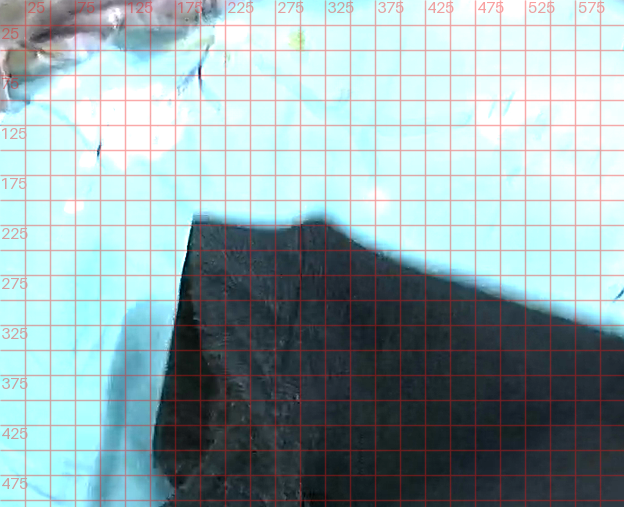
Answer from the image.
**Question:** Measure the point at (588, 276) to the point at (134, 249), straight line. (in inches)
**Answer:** It's about 8 inches.

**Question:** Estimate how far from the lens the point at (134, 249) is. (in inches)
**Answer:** I'd say 8 inches.

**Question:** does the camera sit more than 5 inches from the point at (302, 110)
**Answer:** Yes

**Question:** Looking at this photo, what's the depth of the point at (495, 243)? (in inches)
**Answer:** It's about 10 inches away.

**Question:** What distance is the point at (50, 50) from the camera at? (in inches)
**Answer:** Close to 10 inches.

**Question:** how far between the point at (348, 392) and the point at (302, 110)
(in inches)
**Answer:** Just about 7 inches.

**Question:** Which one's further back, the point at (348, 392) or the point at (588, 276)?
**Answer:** My answer is the point at (588, 276).

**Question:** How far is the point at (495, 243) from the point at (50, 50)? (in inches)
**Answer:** roughly 10 inches

